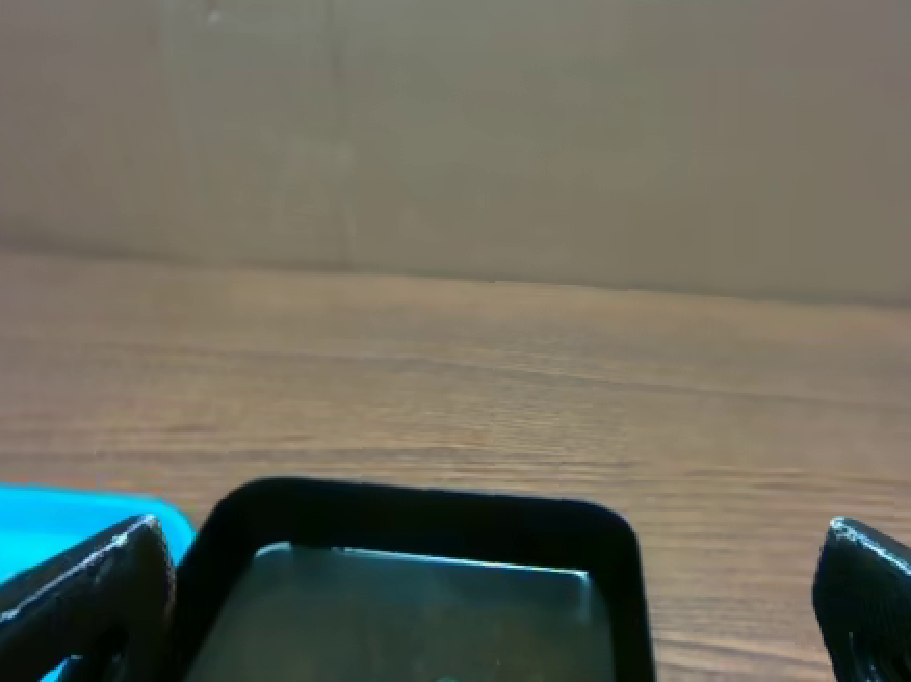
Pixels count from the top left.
Does the glossy black tray near (412, 527) appear on the right-hand side relative to the gripper?
no
Give the along-axis distance from the fingertip plane to the glossy black tray near (412, 527). Answer in millimeters.
around 172 millimeters
